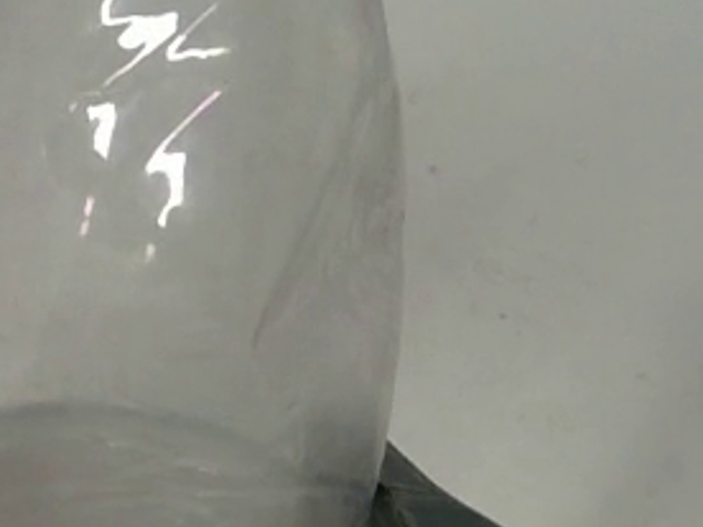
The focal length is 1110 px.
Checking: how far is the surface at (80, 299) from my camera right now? 0.088 meters.
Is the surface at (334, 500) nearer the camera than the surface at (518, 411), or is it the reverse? The surface at (334, 500).
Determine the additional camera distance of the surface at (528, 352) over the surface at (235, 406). 0.385 meters.
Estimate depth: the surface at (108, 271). 0.088 meters.
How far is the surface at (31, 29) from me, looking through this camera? 0.088 meters.
